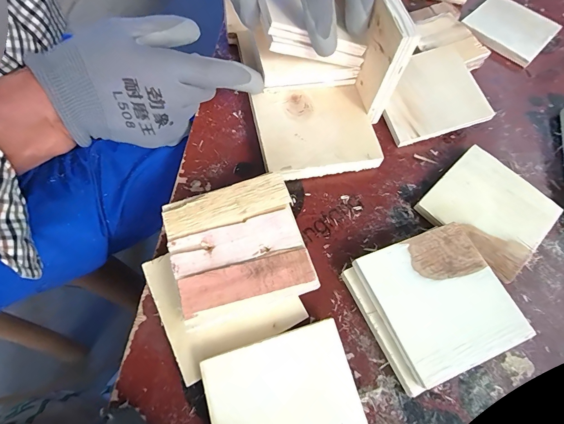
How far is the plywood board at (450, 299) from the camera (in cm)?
22.2
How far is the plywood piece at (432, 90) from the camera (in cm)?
30.4
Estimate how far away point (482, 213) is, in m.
0.263
